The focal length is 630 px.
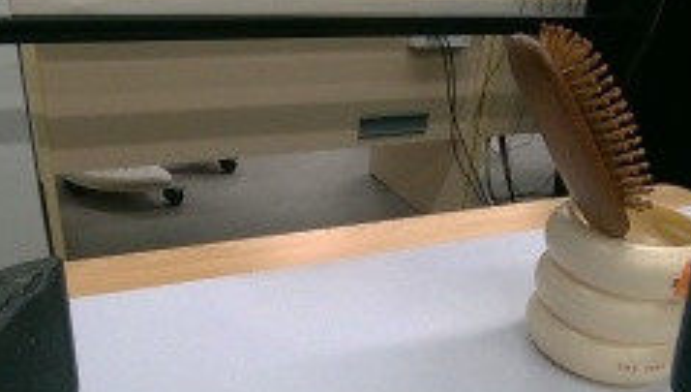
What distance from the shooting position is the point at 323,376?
39.6 cm

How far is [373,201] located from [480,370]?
1.749 meters

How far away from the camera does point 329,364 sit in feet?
1.334

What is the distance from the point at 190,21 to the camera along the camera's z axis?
3.623 feet

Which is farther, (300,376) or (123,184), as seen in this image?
(123,184)

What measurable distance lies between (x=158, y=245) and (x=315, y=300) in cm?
139.8

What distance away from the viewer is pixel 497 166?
79.79 inches

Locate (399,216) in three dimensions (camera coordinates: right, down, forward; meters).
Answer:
(0.171, 0.069, 2.077)

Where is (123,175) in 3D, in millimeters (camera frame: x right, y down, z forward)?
(-704, -64, 1961)

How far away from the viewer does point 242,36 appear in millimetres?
1146

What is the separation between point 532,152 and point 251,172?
38.99 inches

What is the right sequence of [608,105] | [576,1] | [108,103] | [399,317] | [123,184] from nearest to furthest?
[608,105] → [399,317] → [108,103] → [576,1] → [123,184]

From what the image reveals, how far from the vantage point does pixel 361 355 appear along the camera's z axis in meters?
0.418

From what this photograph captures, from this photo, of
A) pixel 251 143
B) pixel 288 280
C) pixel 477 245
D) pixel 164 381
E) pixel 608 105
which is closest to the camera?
pixel 608 105

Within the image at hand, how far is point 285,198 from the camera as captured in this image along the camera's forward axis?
2.140 meters

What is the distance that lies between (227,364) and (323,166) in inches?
80.66

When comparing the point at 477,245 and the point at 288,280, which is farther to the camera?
the point at 477,245

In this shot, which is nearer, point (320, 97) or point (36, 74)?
point (36, 74)

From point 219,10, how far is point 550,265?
1.167 metres

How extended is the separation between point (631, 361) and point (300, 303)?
0.226 m

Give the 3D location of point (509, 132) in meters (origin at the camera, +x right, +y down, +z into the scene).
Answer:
(0.480, -0.186, 1.915)

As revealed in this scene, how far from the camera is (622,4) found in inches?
60.41

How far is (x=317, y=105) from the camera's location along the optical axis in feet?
5.367
